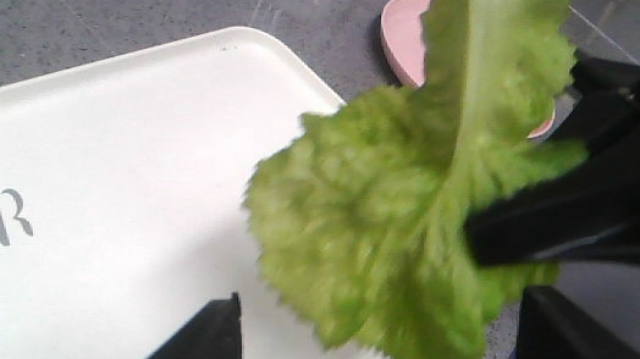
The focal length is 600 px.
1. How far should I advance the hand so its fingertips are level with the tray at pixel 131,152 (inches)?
about 9.9 in
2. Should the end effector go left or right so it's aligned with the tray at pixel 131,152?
left
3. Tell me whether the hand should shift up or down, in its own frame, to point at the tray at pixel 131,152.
down
